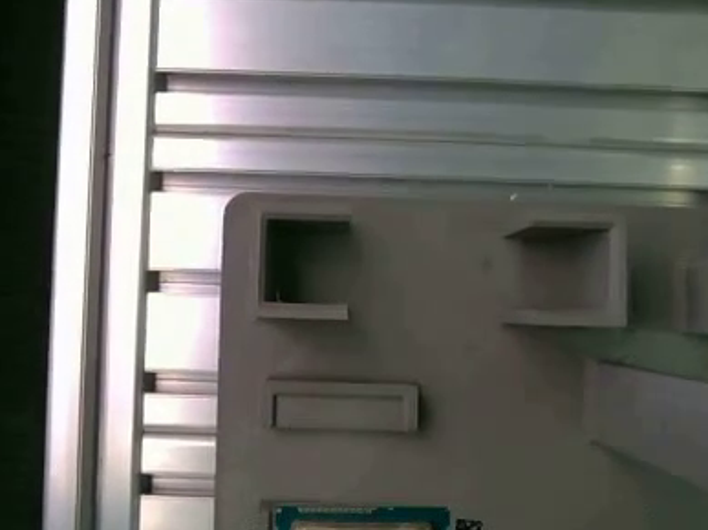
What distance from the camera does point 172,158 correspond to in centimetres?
28.7

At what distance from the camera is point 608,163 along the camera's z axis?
0.29 meters

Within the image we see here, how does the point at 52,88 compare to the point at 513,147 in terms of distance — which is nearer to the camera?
the point at 513,147

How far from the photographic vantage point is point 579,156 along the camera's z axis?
29.5 centimetres

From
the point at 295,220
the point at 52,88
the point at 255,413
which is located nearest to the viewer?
the point at 295,220

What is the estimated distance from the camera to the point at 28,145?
111.7cm

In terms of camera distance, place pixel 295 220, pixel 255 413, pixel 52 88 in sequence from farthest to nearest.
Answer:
pixel 52 88
pixel 255 413
pixel 295 220

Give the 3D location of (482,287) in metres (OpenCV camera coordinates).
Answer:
(0.049, 0.009, 0.282)

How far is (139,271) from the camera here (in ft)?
0.93

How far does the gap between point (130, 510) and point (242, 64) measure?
0.599 ft

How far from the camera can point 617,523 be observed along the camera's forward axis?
0.28 meters

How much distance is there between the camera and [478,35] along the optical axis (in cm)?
29.5

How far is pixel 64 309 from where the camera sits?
28.0 centimetres

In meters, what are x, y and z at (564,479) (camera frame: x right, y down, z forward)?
(0.081, 0.083, 0.280)

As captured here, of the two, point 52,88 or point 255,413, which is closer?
point 255,413

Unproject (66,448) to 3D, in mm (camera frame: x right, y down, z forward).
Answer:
(-113, 72, 277)

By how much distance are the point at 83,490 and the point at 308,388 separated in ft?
0.33

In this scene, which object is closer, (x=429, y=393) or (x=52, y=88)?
(x=429, y=393)

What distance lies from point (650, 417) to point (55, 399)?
216 mm

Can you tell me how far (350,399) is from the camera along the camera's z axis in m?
0.27

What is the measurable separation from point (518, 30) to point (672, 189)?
89 mm

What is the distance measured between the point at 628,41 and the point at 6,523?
1.13 meters

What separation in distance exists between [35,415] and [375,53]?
99.7 centimetres
